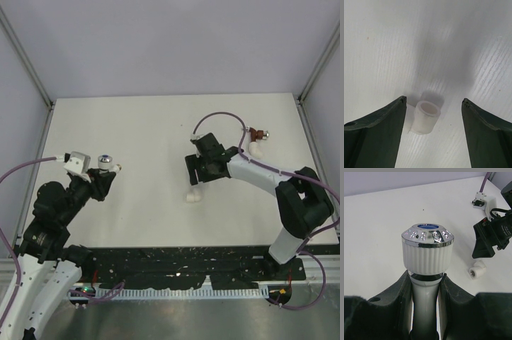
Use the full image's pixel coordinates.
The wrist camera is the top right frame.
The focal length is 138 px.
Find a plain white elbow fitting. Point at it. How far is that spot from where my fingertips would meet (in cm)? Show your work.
Where the fingertips would meet: at (433, 100), depth ≈ 14.9 cm
Plain white elbow fitting: at (425, 117), depth ≈ 16.8 cm
Forward = object depth - fingertip depth = 16.8 - 14.9 = 1.9 cm
Right of the fingertips ≈ -1.0 cm
Down from the fingertips ≈ 2.3 cm
Distance = √(forward² + right² + down²) = √(1.9² + (-1.0)² + 2.3²) = 3.1 cm
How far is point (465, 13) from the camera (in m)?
0.146
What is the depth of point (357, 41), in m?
0.178
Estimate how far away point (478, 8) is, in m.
0.143
